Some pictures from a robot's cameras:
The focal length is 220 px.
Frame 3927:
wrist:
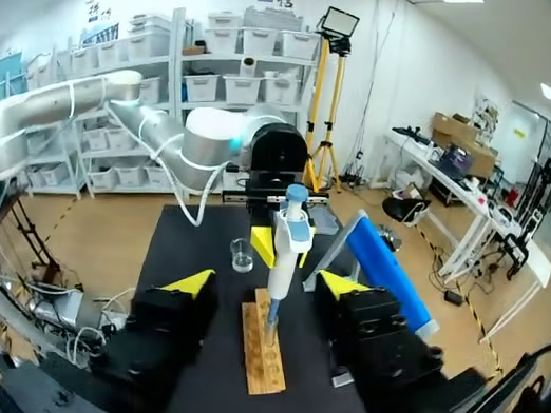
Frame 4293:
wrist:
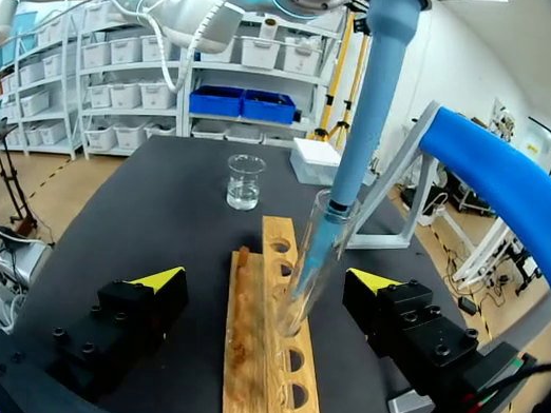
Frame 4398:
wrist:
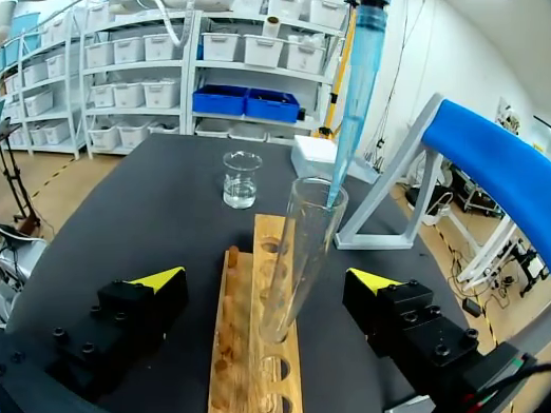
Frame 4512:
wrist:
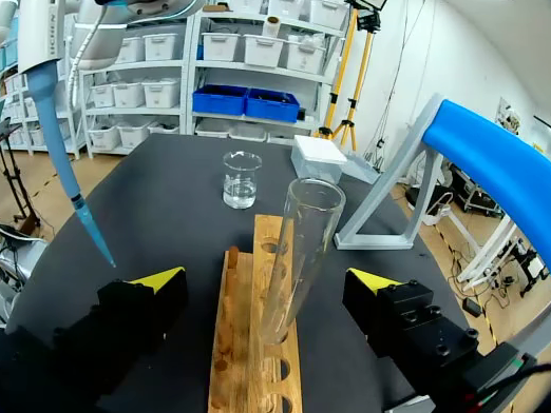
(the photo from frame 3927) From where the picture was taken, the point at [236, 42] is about 1.46 m away.
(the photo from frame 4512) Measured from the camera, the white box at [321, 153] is 0.49 m away.
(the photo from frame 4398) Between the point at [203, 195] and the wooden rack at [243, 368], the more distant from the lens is the point at [203, 195].
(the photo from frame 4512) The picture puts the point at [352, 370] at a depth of 0.19 m.
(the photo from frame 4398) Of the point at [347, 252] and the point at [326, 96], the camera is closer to the point at [347, 252].
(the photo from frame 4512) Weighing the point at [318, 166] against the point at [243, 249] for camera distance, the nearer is the point at [243, 249].
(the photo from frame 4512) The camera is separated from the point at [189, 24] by 1.16 m.
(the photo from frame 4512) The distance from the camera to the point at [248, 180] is 0.36 m.
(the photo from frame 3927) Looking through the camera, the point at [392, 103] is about 2.32 m away.
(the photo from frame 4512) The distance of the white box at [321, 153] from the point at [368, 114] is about 2.13 m.
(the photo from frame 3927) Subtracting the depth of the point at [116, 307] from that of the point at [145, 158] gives 0.95 m.
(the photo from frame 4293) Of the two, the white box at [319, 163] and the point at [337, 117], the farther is the point at [337, 117].
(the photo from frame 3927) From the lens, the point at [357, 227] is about 0.45 m away.
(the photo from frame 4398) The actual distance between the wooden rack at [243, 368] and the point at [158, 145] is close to 0.57 m.
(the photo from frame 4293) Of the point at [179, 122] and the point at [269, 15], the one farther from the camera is the point at [179, 122].
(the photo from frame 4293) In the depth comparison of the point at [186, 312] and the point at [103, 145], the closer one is the point at [186, 312].
